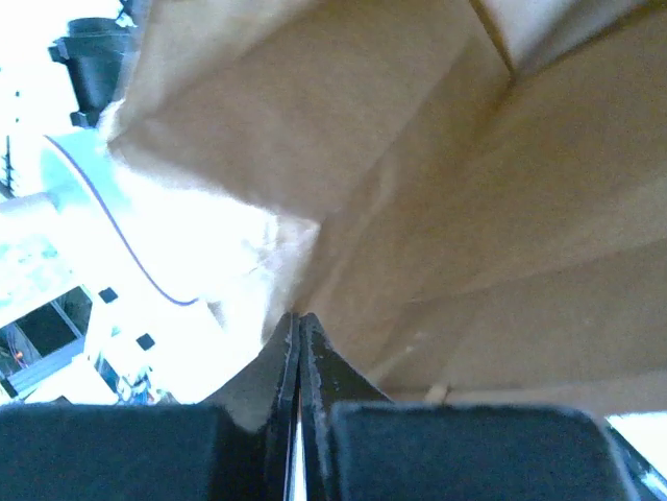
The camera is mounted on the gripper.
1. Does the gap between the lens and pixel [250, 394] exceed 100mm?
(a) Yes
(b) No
b
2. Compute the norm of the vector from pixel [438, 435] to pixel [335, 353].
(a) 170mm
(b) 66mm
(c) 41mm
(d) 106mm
b
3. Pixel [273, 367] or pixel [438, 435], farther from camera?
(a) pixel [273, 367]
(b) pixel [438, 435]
a
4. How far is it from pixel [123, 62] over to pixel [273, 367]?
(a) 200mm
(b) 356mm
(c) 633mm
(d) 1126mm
b
